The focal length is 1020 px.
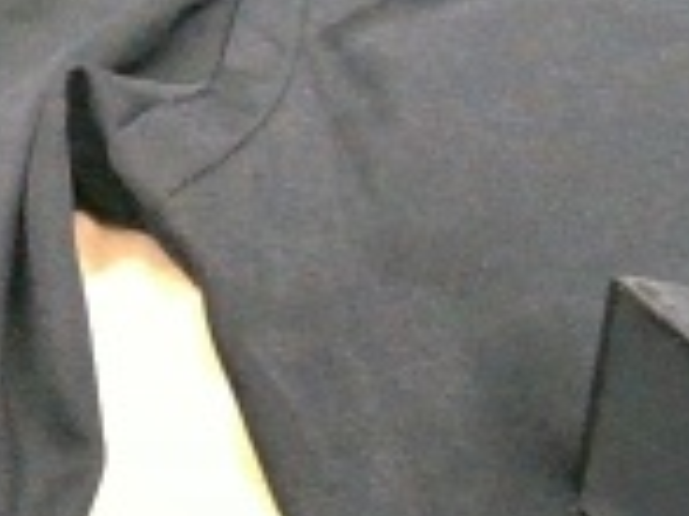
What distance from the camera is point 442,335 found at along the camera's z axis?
0.132m

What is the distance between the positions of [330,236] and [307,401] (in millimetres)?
24

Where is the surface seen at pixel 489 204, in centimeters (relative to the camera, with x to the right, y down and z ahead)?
(1.8, -0.7, 13.9)

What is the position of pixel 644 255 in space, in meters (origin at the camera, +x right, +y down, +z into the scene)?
(0.036, 0.000, 0.140)

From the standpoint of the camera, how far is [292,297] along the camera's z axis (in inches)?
5.58

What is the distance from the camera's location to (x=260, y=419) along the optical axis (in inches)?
5.33

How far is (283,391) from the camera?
0.137 meters

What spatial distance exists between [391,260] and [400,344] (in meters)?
0.014

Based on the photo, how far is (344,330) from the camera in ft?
0.465

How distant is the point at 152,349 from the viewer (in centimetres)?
13.2

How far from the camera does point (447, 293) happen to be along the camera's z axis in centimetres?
13.5

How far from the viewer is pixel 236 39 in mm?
157

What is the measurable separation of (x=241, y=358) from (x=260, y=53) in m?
0.048

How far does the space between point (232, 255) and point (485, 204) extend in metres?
0.034

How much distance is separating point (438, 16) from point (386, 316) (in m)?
0.049

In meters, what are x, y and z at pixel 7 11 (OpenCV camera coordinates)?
(-0.053, -0.039, 0.155)

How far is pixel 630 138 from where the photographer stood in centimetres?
15.0
